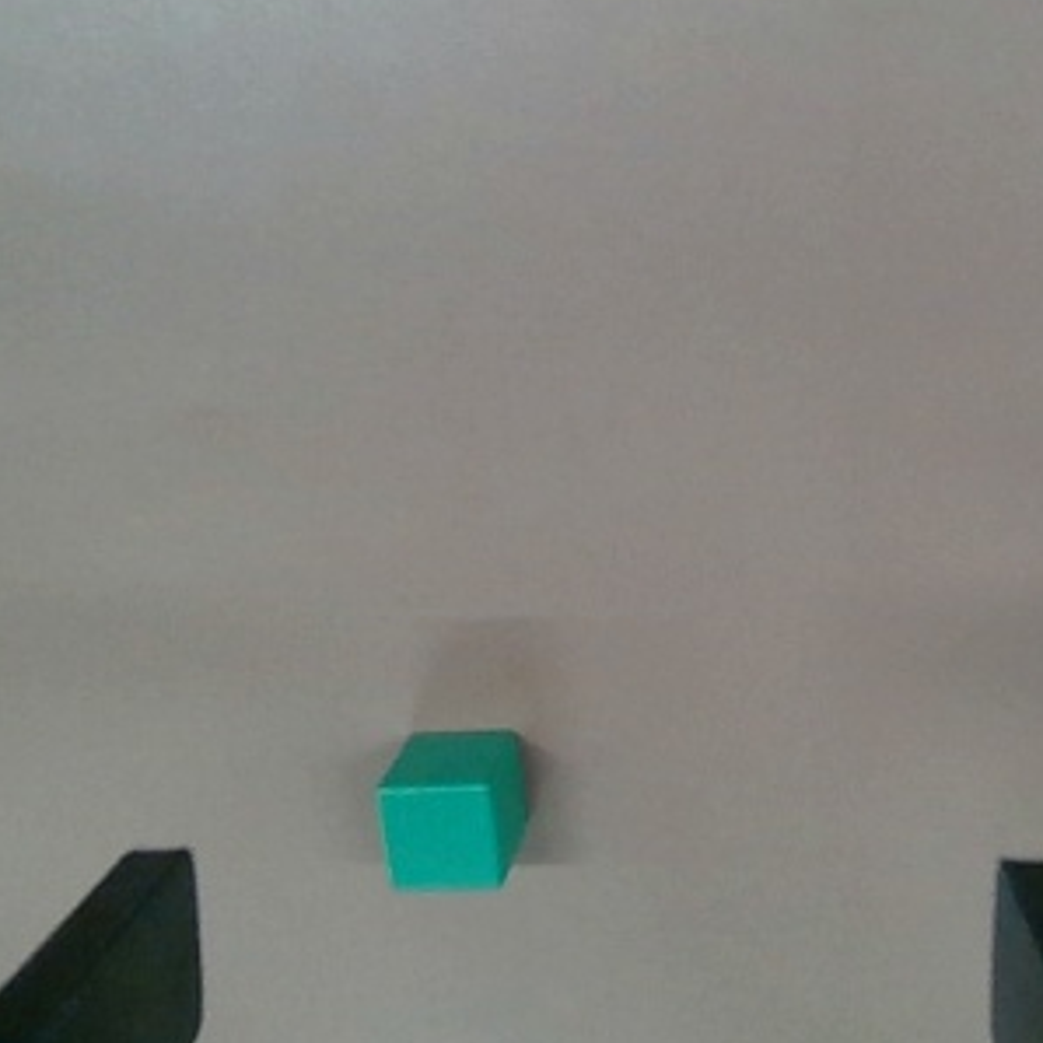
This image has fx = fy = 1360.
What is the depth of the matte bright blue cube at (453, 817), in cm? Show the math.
Physical size ≈ 6.6 cm
Opposite edges: (453, 733), (453, 890)
Size in pixels = 890 − 733 = 157 px
Distance = focal length × physical size / size in pixels = 1360 × 6.6 / 157 = 57.2 cm
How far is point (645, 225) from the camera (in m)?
0.549
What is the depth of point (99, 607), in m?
0.610
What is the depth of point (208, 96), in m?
0.553
